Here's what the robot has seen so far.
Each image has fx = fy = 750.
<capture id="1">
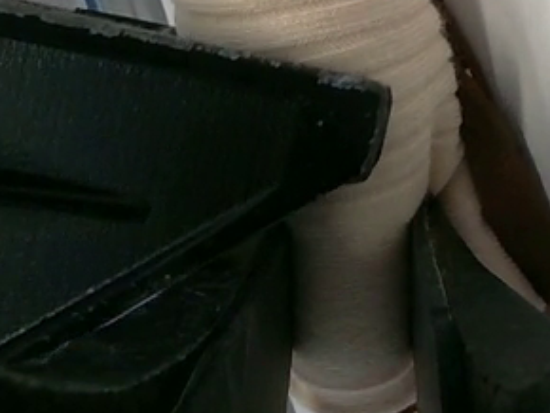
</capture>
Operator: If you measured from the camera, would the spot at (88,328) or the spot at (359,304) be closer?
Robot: spot at (88,328)
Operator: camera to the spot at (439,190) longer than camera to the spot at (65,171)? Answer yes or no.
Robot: Yes.
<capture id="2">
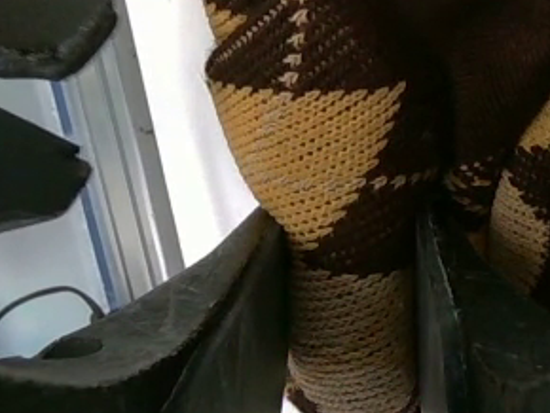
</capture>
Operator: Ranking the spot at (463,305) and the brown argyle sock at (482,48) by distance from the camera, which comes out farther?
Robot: brown argyle sock at (482,48)
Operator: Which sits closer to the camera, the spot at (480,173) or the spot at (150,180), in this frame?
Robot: spot at (480,173)
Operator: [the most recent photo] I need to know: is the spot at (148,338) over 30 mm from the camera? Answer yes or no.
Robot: Yes.
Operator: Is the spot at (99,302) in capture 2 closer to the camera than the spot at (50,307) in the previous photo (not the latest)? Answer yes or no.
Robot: No.
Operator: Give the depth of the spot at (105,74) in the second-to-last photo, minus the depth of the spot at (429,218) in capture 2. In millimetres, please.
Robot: -26
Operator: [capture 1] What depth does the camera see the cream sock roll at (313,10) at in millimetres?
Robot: 112
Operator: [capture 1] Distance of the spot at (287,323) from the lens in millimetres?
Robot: 119
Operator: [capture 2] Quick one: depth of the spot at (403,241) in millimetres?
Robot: 125
